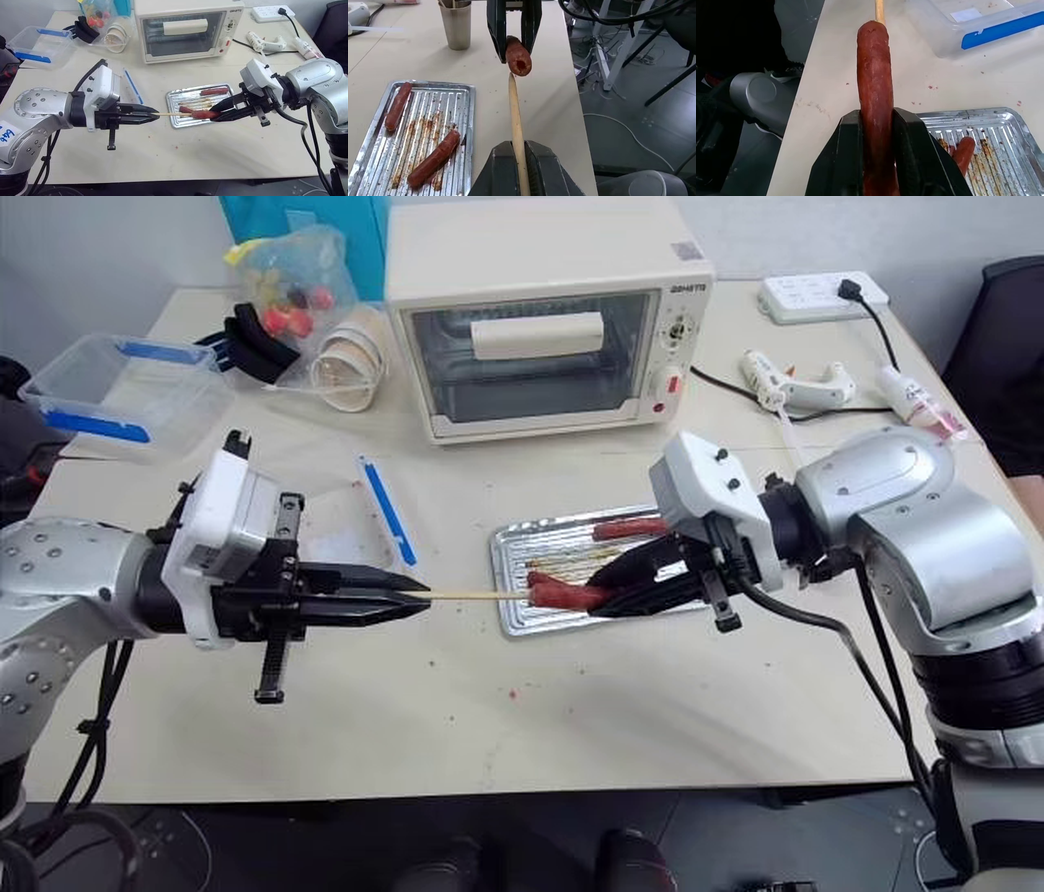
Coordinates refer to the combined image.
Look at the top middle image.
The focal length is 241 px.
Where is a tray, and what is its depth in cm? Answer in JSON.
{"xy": [461, 96], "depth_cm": 37.8}
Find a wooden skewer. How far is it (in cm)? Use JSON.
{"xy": [516, 130], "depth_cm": 10.4}
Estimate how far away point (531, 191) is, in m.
0.07
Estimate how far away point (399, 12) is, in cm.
62.0
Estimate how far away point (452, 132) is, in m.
0.31
